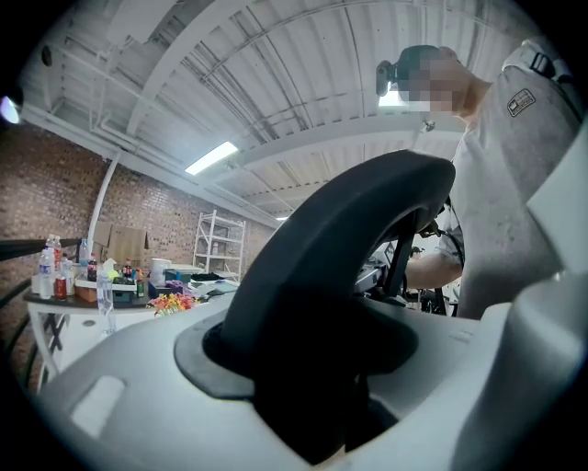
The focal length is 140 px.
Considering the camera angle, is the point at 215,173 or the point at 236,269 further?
the point at 236,269

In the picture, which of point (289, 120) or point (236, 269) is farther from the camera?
point (236, 269)

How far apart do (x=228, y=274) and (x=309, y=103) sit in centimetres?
385.7

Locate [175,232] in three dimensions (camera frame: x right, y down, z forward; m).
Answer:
(-2.607, 0.001, 2.452)

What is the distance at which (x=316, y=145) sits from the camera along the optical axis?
6.178ft

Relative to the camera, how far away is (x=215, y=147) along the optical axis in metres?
1.53

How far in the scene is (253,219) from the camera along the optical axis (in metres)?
4.82

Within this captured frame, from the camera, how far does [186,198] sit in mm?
2708

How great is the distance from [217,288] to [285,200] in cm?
318.0

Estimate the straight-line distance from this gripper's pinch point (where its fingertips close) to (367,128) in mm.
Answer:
2264

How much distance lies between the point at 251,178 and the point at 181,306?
3462 mm

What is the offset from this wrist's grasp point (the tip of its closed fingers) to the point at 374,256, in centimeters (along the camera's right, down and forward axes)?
(17.9, 0.3, 18.9)

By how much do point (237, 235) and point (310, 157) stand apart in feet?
9.82

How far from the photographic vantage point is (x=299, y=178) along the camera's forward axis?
3.33 m

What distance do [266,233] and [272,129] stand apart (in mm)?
4163

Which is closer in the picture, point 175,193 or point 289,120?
point 289,120

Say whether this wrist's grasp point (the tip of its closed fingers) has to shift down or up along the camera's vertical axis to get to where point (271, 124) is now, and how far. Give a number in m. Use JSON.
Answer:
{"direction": "up", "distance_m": 1.722}

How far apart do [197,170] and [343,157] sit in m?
2.69

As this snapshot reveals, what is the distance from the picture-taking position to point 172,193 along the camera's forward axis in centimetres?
239.1

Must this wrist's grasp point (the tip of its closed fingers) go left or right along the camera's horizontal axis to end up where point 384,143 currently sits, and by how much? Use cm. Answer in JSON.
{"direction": "right", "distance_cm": 156.4}

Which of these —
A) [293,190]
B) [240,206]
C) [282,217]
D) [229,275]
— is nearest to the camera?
[229,275]

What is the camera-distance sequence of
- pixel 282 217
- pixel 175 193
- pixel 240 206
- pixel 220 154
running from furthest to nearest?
pixel 282 217
pixel 240 206
pixel 175 193
pixel 220 154

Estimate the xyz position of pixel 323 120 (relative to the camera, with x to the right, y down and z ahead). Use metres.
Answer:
(0.424, -1.656, 1.715)

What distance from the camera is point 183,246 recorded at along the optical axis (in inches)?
103.07

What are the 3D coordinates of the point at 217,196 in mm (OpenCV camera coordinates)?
(-2181, -1003, 3515)

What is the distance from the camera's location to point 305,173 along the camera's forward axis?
3122 millimetres

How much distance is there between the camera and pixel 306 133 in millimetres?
1882
